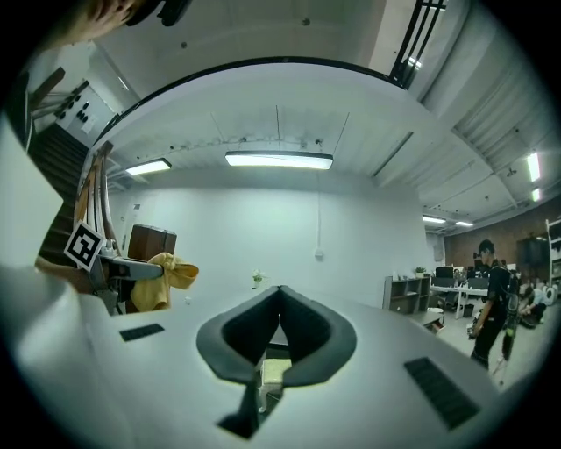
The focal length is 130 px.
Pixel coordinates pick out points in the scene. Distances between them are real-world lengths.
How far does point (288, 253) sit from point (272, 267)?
27.3cm

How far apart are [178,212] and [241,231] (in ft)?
3.982

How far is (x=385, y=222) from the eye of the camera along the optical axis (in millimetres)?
1647

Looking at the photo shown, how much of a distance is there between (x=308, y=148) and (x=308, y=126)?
0.335 meters

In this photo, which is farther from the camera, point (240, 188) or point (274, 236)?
point (240, 188)

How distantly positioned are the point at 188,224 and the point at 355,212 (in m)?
2.502

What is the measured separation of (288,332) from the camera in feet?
0.290

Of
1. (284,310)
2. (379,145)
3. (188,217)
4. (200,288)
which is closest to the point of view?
(284,310)

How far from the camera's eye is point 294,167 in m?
1.942

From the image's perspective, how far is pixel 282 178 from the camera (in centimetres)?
190.6

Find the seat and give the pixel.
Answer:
[275, 370]

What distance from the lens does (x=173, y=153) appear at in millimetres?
1678

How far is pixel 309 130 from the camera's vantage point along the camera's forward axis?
1271 millimetres

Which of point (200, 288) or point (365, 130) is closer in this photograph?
point (365, 130)

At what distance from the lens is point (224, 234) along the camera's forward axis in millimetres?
1740

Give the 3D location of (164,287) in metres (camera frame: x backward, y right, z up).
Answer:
(-0.202, -0.235, -0.131)

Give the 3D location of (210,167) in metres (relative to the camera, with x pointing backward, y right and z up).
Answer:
(-2.061, -1.205, 0.958)

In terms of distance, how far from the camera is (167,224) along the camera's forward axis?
6.062 feet
